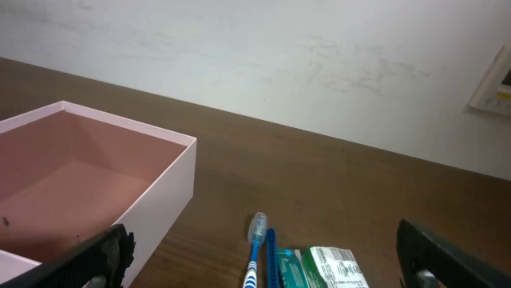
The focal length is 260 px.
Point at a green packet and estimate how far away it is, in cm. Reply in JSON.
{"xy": [288, 256], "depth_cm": 29.4}
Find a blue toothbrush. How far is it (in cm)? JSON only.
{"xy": [258, 224], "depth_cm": 31.2}
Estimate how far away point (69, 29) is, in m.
0.632
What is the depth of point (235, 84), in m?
0.613
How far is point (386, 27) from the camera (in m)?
0.499
